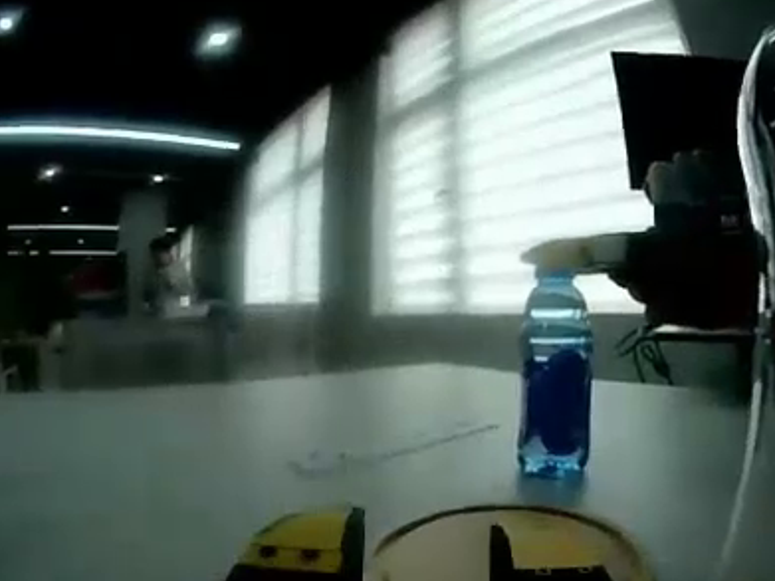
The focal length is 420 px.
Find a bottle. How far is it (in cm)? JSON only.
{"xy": [553, 449], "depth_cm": 37.1}
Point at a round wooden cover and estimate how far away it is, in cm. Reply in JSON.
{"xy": [429, 568], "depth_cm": 21.0}
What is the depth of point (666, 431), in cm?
50.1
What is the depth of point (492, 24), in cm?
170.6
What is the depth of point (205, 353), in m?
0.907
